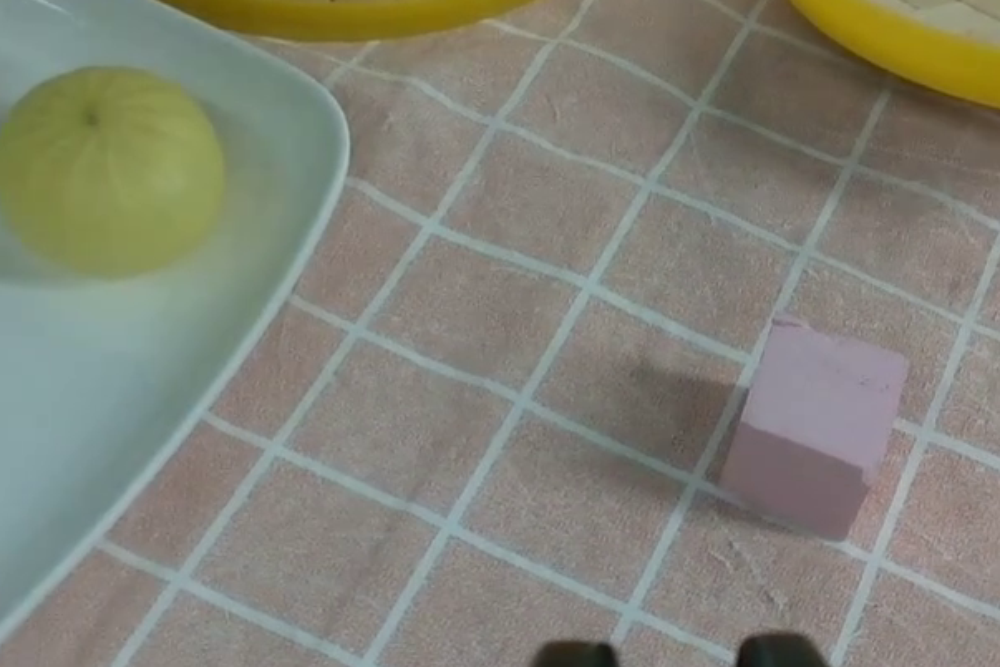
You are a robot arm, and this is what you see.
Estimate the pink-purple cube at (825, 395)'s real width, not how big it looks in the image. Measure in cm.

Around 3.4 cm across.

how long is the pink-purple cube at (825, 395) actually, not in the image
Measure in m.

That's around 0.048 m.

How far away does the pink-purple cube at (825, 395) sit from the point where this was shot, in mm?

358 mm.

